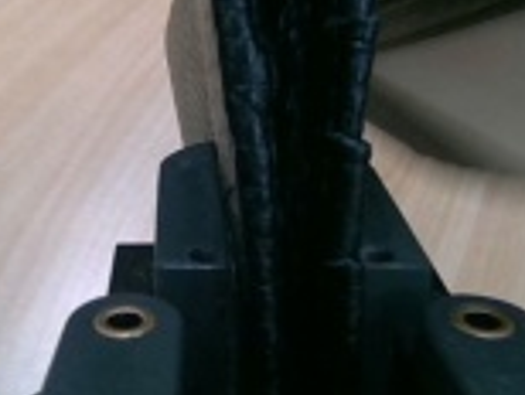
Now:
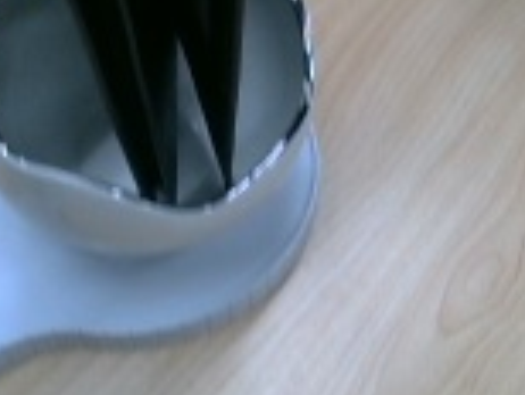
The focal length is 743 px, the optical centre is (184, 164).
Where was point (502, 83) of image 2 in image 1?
hidden
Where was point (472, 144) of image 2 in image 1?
hidden
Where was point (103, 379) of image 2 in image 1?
out of view
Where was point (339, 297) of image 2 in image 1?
out of view
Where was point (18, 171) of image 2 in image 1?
out of view
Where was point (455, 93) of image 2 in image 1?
hidden
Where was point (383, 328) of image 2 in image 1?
out of view
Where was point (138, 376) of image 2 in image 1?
out of view
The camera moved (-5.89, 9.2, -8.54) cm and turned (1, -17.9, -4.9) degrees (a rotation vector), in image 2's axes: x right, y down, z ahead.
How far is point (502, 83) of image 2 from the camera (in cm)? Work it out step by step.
In image 1: hidden, so can't triangulate
Depth ≈ 36.6 cm
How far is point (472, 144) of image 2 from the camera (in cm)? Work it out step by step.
In image 1: hidden, so can't triangulate
Depth ≈ 34.4 cm
